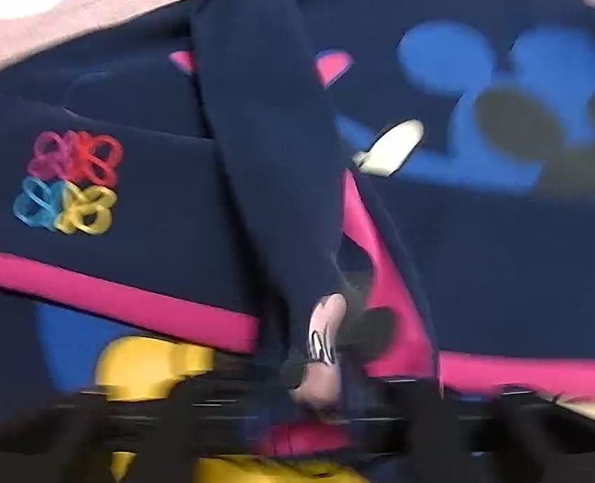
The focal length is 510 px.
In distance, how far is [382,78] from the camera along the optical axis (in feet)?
0.86

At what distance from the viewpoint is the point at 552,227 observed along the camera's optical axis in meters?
0.21

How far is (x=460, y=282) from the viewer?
21.0 cm

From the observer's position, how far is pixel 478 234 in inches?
8.50

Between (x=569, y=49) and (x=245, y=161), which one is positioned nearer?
(x=245, y=161)

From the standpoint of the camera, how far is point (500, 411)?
0.08 m

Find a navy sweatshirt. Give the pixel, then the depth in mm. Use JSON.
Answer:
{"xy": [512, 260], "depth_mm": 211}

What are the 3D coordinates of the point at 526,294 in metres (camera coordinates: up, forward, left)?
(-0.023, 0.206, -0.097)

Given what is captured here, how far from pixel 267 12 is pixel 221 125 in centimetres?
7.6

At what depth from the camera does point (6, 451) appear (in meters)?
0.06

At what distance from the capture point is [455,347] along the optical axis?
0.20 metres

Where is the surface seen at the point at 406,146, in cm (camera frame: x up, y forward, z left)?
(4.6, 24.4, -5.2)

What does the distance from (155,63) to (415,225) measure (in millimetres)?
153

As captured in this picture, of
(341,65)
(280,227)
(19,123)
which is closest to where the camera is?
(280,227)

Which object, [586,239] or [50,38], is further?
[50,38]

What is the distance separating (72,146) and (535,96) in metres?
0.24

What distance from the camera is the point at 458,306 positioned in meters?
0.21

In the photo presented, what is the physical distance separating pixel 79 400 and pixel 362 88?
0.22 meters
